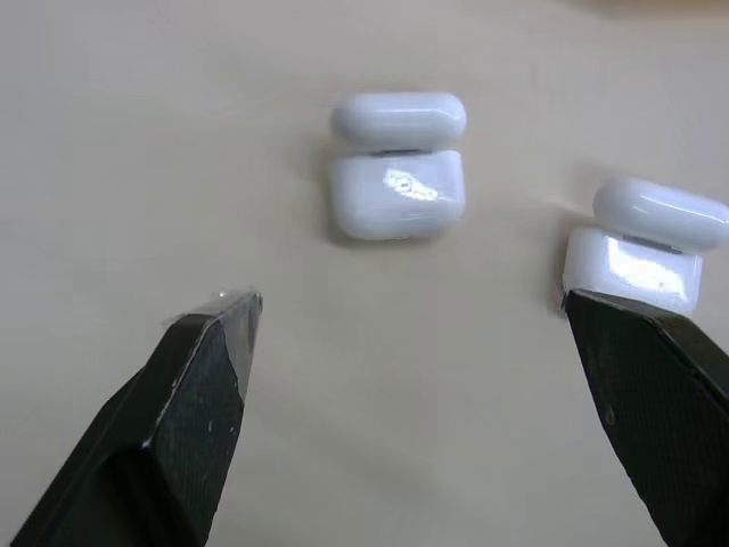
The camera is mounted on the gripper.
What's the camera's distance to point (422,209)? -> I'd estimate 0.158 metres.
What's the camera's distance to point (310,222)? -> I'd estimate 0.163 metres.
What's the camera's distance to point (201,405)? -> I'd estimate 0.068 metres.
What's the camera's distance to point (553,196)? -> I'd estimate 0.169 metres.
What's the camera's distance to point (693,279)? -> I'd estimate 0.154 metres.
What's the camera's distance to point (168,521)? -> I'd estimate 0.061 metres.
